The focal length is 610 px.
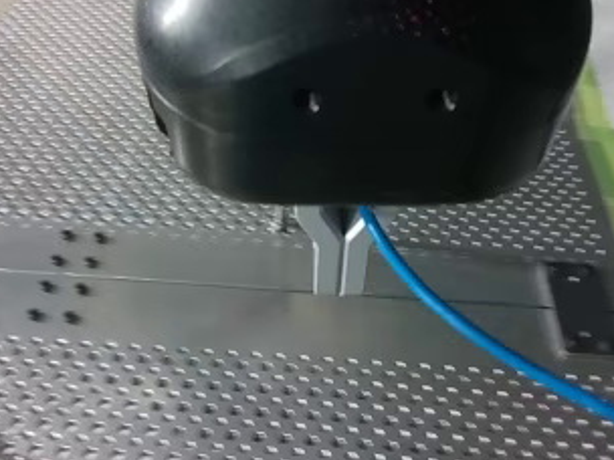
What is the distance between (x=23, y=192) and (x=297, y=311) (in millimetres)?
305

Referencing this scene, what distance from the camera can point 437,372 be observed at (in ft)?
1.647

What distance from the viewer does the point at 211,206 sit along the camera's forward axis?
2.009ft

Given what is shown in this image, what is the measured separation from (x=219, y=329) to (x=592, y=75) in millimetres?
596

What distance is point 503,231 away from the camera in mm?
612

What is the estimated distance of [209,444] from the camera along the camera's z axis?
1.471ft

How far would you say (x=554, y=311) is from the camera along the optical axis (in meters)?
0.547

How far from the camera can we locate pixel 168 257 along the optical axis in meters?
0.566

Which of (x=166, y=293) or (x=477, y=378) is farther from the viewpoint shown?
(x=166, y=293)

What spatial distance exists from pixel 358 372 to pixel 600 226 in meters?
0.304

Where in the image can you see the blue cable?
(485,341)

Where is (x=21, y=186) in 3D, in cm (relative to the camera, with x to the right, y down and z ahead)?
(-28.7, -4.4, 61.4)

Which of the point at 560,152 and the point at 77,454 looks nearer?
the point at 77,454

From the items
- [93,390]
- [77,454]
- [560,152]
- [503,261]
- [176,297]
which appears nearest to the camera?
[77,454]

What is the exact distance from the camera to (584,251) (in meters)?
0.600

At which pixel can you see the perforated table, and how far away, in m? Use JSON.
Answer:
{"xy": [112, 416], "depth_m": 0.461}

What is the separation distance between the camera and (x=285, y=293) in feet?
1.789

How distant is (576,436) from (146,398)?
0.333m

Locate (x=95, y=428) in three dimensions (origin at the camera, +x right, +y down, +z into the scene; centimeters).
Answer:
(-15.9, 14.9, 45.4)
